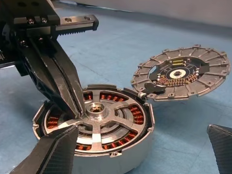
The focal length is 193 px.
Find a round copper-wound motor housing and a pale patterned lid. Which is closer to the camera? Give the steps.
Round copper-wound motor housing: at (109, 163), depth ≈ 12.4 cm
Pale patterned lid: at (180, 72), depth ≈ 19.8 cm
Compare the depths: 12.4 < 19.8
Answer: round copper-wound motor housing
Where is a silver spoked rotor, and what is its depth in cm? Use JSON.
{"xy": [96, 120], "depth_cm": 15.3}
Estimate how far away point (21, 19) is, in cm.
13.9
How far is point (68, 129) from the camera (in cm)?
9.3
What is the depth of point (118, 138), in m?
0.14
